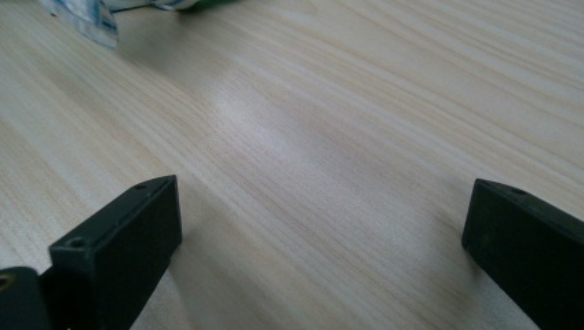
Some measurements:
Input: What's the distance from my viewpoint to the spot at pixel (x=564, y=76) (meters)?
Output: Roughly 0.131 m
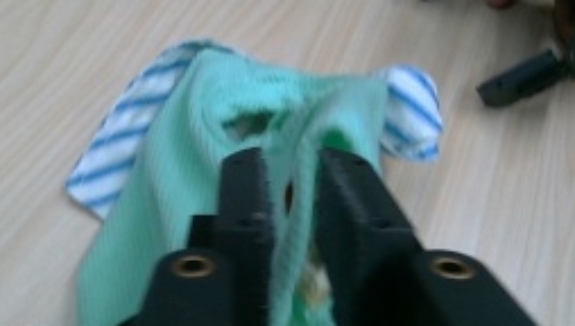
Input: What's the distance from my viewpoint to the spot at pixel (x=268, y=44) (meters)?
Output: Roughly 0.289 m
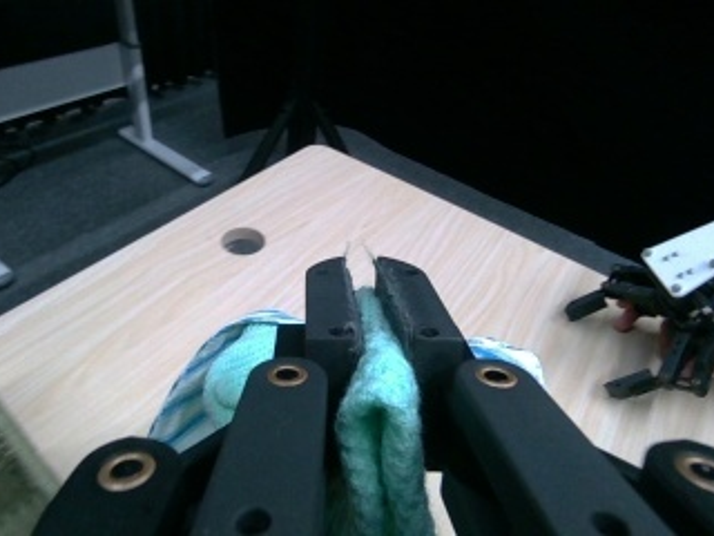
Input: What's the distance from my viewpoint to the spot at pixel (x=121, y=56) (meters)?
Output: Roughly 1.644 m
